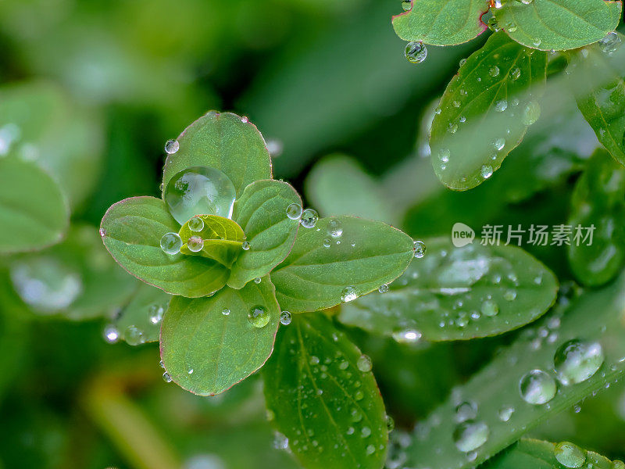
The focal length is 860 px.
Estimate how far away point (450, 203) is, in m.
0.08
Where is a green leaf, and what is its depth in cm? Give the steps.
Location: (458, 295)
Opposite edges: (341, 313), (555, 277)
Size in the image = √((555 - 341)² + (313 - 277)²) = 217 px
Actual size ≈ 1.6 cm
Distance from the camera = focal length × actual size / size in the image = 860 × 1.6 / 217 = 6.3 cm
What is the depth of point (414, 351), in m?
0.08
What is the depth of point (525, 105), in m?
0.06
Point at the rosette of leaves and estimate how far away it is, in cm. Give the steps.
Location: (241, 276)
Opposite edges: (116, 259), (412, 255)
Size in the image = √((412 - 116)² + (259 - 255)²) = 296 px
Actual size ≈ 1.9 cm
Distance from the camera = focal length × actual size / size in the image = 860 × 1.9 / 296 = 5.5 cm
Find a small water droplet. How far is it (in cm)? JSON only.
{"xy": [577, 361], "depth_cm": 6.0}
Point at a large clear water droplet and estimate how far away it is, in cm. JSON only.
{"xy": [199, 194], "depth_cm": 5.6}
